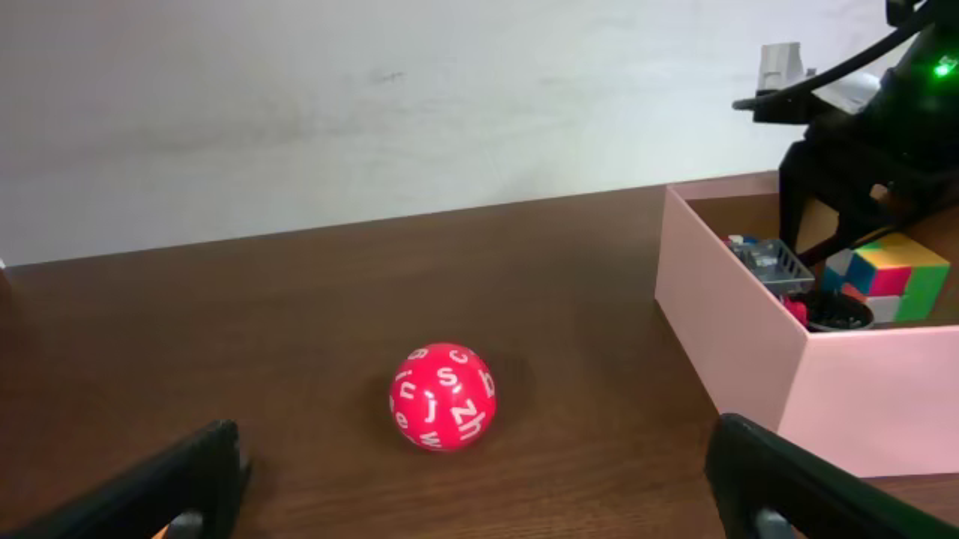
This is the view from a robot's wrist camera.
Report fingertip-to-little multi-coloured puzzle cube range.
38.1 centimetres

